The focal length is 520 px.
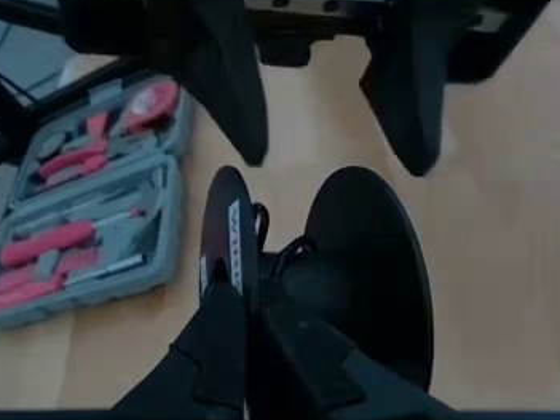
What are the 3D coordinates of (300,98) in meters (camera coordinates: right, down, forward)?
(0.016, -0.095, 0.453)

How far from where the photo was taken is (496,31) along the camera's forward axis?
221mm

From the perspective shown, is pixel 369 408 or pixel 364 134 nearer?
pixel 369 408

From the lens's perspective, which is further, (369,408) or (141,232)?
(141,232)

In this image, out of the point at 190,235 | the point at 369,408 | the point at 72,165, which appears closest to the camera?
the point at 369,408

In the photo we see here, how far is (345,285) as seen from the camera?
14.4 centimetres

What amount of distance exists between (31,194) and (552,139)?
44.3 centimetres

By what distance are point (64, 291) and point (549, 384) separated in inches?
12.47

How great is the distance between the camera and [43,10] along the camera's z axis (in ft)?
1.59

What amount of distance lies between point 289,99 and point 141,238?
0.585 ft

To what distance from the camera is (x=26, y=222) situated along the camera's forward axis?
474 mm

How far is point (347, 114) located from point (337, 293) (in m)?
0.29

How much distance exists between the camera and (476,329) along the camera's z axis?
27.9 centimetres

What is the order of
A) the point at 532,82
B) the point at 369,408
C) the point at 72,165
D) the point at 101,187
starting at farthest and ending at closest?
the point at 72,165, the point at 101,187, the point at 532,82, the point at 369,408

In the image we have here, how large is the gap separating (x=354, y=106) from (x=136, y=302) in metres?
0.23

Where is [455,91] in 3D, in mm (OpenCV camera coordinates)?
(120, -83, 387)

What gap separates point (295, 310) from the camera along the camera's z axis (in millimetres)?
91

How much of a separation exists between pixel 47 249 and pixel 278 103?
0.24m

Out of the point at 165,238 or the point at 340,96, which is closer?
the point at 165,238

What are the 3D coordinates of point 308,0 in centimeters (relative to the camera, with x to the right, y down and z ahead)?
(1.0, -7.7, 19.6)

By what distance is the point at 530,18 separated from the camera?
0.21 m

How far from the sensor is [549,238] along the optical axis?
0.29 metres

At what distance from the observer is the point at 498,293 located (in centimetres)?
28.7
